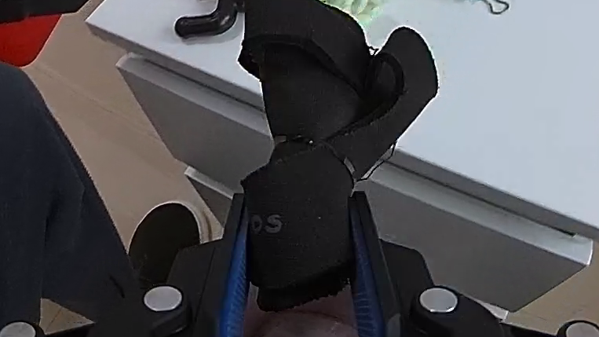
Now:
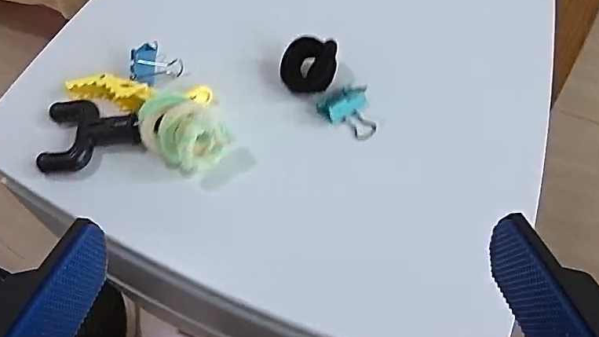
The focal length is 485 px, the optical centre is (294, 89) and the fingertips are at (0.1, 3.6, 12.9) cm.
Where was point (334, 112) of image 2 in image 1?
out of view
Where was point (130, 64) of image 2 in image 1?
out of view
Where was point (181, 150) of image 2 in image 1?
[339, 4]
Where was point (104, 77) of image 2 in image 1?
out of view
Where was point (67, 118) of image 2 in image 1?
out of view
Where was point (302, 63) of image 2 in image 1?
out of view
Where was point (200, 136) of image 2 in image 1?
out of view
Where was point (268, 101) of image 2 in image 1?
out of view
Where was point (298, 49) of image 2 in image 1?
out of view
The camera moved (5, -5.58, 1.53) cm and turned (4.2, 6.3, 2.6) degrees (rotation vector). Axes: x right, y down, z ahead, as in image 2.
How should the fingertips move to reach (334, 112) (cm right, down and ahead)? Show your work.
Same point in image 1: out of view, so can't triangulate
Estimated depth ≈ 26.5 cm
Right of the camera = (x - centre x) · depth / focal length = (334 - 294) · 26.5 / 485 = 2.2 cm
Down from the camera = (y - centre y) · depth / focal length = (112 - 89) · 26.5 / 485 = 1.3 cm
From the fingertips = (right, down, depth) - fingertips = (2.2, 1.3, 26.5) - (0.1, 3.6, 12.9) = (2.1, -2.3, 13.6) cm
Between the fingers? no
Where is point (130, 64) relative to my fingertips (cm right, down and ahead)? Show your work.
Same point in image 1: out of view, so can't triangulate
Estimated depth ≈ 28.4 cm
Right of the camera ≈ -10.0 cm
Down from the camera ≈ -1.6 cm
From the fingertips = (right, down, depth) - fingertips = (-10.0, -1.6, 28.4) - (0.1, 3.6, 12.9) = (-10.1, -5.2, 15.5) cm
Between the fingers? no
